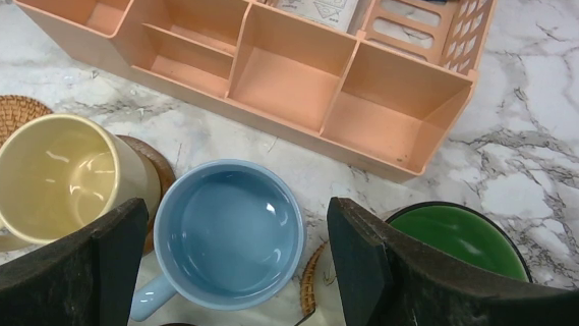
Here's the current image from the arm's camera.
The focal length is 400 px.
Along the gripper's forward direction, how far do the fingertips have left to the tan cup located at (62, 171)?
11 centimeters
Based on this wrist cam shot, is the tan cup located at (62, 171) left of where the TCP is now? Return a boolean.
True
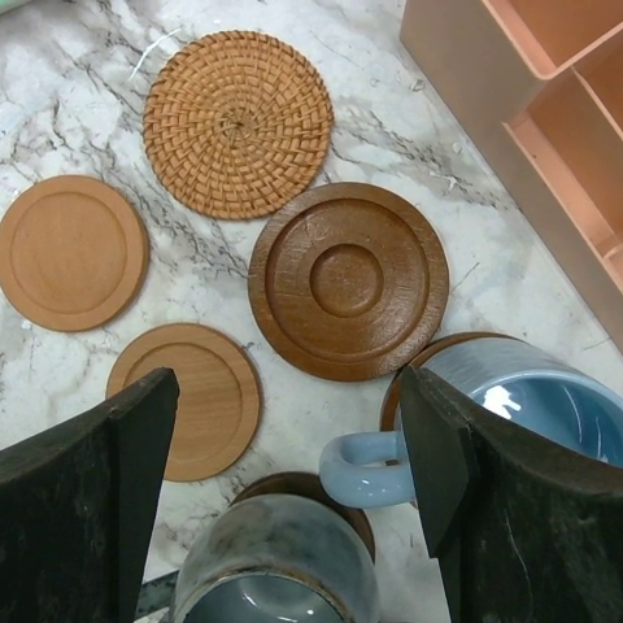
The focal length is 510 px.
Along the gripper's forward direction, how far do the fingertips have left to the woven coaster located at (238, 109)?
19 centimeters
Based on this wrist cam shot, is the woven coaster located at (238, 109) left of where the TCP is now? Return a boolean.
True
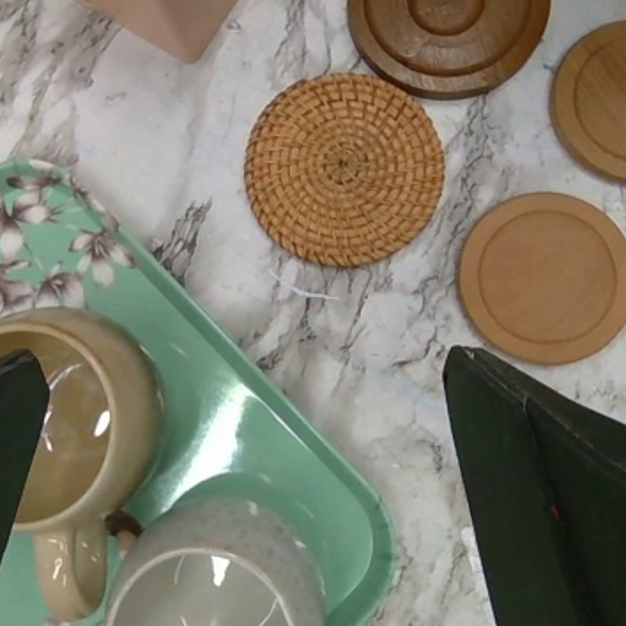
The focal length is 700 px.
Along the gripper's forward direction, how far do the fingertips have left to the mint-green tray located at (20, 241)?
18 centimeters
Based on this wrist cam shot, is the mint-green tray left of where the TCP is now? Return a boolean.
True
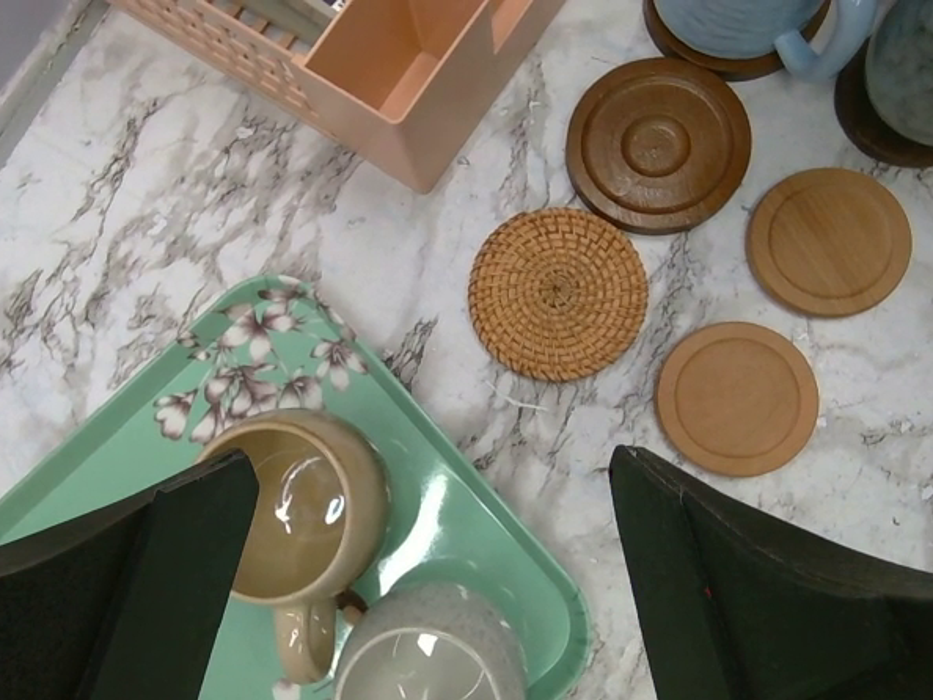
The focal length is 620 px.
Along the gripper's forward direction, how far do the fingertips have left to the mint-green tray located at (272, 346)?
19 centimeters
Based on this wrist cam shot, is the pale grey cup located at (429, 670) left of where the TCP is now? Return a boolean.
True
